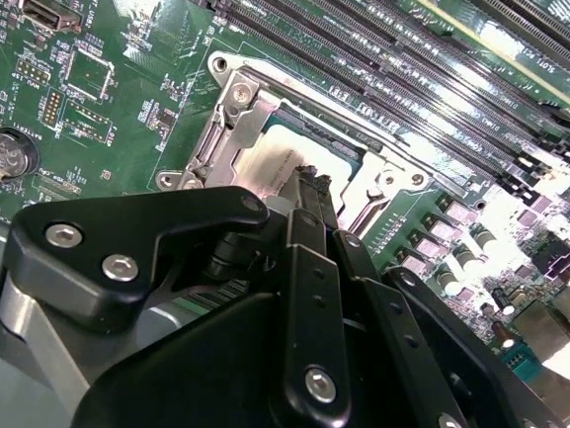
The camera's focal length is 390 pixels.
1. Estimate the distance that separates the cpu cover near (231, 117) and pixel (443, 387). Measure in cm.
~11.9 cm
2. From the camera, how far is the cpu cover near (231, 117) in cm?
~15.5 cm
3. what is distance between pixel (387, 165) and pixel (376, 227)
Measure in cm.
~3.2 cm
4. What is the depth value of pixel (376, 227) in cm?
~18.0 cm
5. Say how much deeper pixel (50, 150) sits than pixel (311, 210). Measure in cm.
~3.3 cm
6. Compute the depth of pixel (443, 387) in camera coordinates. Measure in cm.
~7.5 cm
